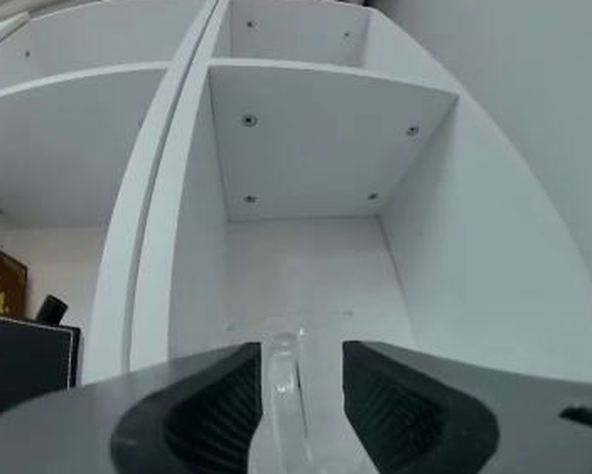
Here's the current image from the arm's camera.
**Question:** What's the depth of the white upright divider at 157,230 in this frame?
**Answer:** 10.7 cm

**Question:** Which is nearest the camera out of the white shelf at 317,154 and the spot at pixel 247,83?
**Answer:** the spot at pixel 247,83

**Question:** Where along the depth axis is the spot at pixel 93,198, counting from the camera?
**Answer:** 29.2 cm

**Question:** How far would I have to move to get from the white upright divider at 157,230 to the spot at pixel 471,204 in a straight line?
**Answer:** 28.4 cm

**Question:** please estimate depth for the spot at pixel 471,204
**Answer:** 23.8 cm

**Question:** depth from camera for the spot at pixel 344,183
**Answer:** 34.2 cm

